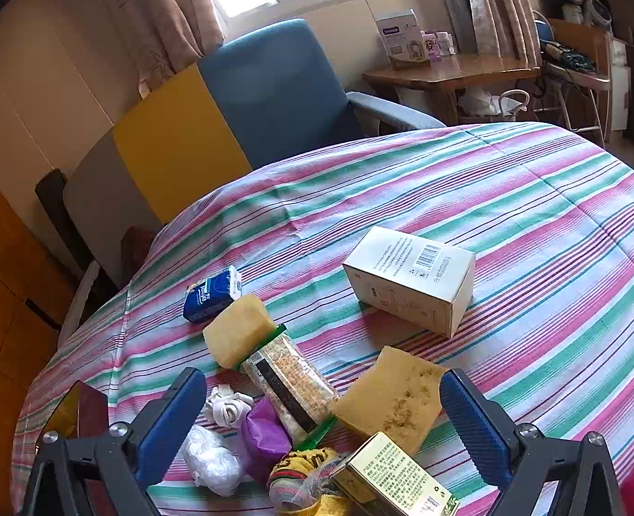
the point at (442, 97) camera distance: 0.639 metres
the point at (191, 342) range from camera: 0.304 metres
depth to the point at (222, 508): 0.151 metres
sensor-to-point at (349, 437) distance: 0.172 metres
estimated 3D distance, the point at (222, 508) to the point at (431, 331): 0.233 metres
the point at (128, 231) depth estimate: 0.857 metres
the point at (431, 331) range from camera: 0.209 metres
